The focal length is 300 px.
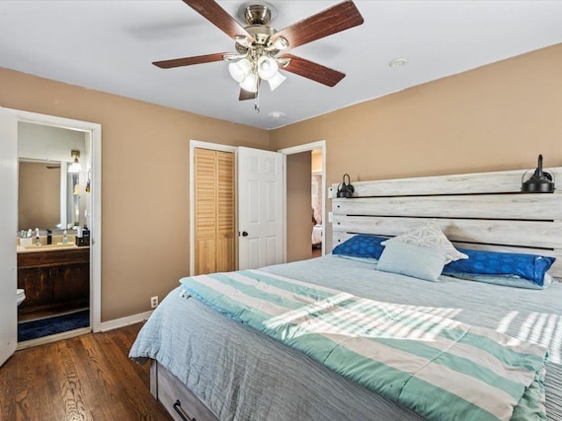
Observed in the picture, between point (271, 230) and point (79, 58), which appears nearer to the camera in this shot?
point (79, 58)

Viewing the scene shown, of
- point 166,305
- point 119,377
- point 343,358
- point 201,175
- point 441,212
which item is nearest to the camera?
point 343,358

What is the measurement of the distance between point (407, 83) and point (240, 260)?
2.73 meters

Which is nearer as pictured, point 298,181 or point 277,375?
point 277,375

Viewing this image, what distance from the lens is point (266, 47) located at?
5.84 ft

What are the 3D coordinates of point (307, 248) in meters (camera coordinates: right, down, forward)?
(0.45, 0.66, 5.18)

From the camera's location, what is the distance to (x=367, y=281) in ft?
7.04

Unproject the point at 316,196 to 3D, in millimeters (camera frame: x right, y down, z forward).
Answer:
(1040, -408, 9036)

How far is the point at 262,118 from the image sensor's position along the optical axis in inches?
160

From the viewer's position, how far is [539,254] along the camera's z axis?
229cm

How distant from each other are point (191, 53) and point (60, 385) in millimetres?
2636

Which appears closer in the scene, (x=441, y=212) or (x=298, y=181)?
(x=441, y=212)

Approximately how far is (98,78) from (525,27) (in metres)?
3.35

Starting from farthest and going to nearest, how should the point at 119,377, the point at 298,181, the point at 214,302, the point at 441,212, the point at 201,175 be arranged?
the point at 298,181 → the point at 201,175 → the point at 441,212 → the point at 119,377 → the point at 214,302

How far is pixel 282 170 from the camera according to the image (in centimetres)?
447

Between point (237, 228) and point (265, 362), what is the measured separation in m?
2.83

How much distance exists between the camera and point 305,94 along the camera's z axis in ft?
10.5

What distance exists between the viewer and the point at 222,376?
1338 mm

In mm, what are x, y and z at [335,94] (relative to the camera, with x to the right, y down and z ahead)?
(567, -1226, 3222)

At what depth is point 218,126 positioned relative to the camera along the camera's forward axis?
4.01 meters

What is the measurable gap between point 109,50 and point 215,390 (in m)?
2.43

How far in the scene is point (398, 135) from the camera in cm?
317

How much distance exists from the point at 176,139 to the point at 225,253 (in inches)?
64.1
